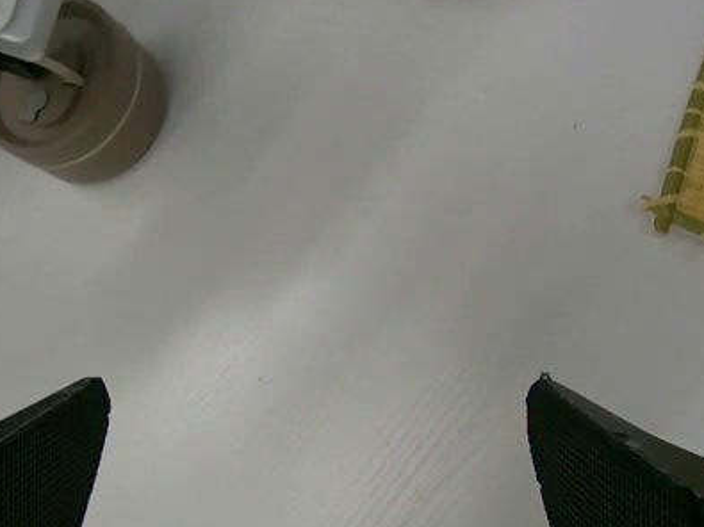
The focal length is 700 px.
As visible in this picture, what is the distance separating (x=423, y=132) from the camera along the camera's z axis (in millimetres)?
435

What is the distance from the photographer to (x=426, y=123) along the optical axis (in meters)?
0.436

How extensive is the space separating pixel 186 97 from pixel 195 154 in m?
0.046

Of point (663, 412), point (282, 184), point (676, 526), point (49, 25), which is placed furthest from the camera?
point (282, 184)

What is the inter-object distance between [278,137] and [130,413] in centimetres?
20.5

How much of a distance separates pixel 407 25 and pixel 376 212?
128mm

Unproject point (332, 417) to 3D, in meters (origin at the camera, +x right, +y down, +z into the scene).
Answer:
(-0.012, 0.090, 0.403)

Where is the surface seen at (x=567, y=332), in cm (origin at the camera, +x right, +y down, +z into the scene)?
(11.6, 3.7, 37.7)

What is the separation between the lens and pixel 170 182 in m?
0.483

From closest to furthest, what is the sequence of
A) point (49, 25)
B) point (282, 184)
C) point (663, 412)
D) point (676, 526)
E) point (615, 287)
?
1. point (676, 526)
2. point (49, 25)
3. point (663, 412)
4. point (615, 287)
5. point (282, 184)

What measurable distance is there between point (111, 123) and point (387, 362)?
239mm

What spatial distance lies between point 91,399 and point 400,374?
27.4 cm

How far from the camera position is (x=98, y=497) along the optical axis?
43.4 cm

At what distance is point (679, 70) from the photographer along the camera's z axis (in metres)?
0.398

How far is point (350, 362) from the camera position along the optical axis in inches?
16.09

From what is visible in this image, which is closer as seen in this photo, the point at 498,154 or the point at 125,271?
the point at 498,154

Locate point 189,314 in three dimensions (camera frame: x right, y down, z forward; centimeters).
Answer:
(-10.5, 3.3, 44.9)

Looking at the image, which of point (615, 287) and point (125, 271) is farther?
point (125, 271)

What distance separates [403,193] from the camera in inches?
16.84

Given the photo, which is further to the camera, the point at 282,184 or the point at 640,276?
the point at 282,184

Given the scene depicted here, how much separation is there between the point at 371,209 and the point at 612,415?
0.317 metres

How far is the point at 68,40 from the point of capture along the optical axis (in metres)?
0.466

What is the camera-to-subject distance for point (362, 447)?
0.392 metres
